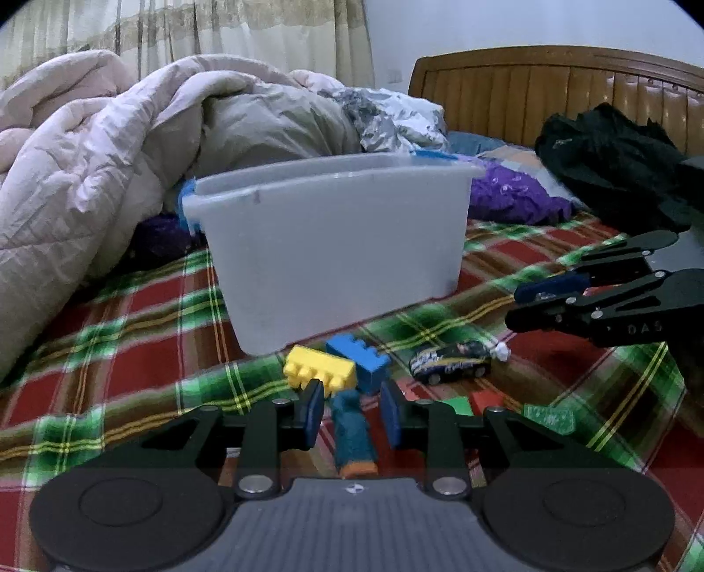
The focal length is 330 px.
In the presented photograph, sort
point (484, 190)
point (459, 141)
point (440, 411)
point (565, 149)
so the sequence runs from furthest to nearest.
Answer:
1. point (459, 141)
2. point (565, 149)
3. point (484, 190)
4. point (440, 411)

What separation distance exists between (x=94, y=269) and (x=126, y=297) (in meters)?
0.095

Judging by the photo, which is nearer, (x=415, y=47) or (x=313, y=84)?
(x=313, y=84)

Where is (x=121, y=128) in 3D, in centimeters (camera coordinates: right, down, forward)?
(-36.0, -28.7, 35.6)

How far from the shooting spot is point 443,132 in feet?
2.273

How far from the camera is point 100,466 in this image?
0.052 metres

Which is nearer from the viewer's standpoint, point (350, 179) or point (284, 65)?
point (350, 179)

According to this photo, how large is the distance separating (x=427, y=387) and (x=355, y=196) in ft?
0.492

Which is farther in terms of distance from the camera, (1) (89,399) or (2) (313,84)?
(2) (313,84)

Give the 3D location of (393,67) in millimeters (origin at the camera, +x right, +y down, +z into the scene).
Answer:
(267, -1573, 1670)

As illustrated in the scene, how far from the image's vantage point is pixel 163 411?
0.219 meters

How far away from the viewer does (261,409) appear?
0.095m

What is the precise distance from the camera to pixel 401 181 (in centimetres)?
24.3

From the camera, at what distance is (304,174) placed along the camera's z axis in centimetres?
37.0

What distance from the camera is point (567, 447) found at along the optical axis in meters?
0.064

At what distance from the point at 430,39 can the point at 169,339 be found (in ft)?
6.376

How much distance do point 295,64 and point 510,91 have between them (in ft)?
4.457

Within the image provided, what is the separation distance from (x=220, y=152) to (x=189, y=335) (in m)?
0.363

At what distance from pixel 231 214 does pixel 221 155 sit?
39.4cm

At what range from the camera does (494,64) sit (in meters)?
1.024

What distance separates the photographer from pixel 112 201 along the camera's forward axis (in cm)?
36.6

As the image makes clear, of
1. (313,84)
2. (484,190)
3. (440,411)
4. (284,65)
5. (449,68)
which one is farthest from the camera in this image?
(284,65)

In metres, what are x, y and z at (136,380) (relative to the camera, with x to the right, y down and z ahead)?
(-0.200, 0.064, 0.251)
